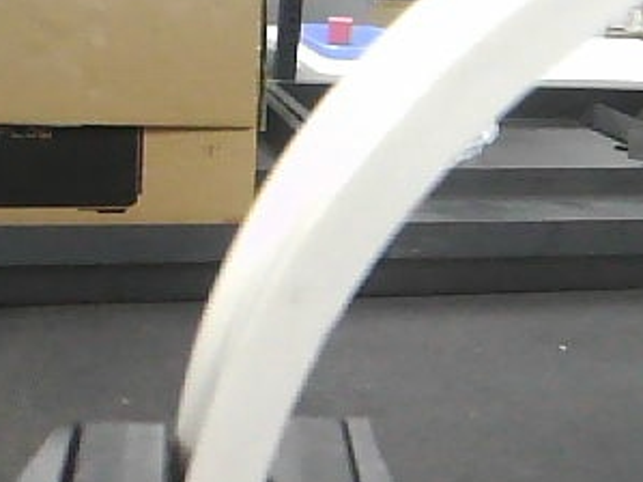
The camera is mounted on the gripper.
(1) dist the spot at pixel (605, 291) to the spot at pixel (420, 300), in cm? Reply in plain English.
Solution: Somewhere around 20.9cm.
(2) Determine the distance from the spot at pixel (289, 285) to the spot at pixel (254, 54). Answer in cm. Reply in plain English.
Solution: It comes to 89.6cm.
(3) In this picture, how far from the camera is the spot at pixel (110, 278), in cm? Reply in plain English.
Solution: The camera is 96.7cm from the spot at pixel (110, 278).
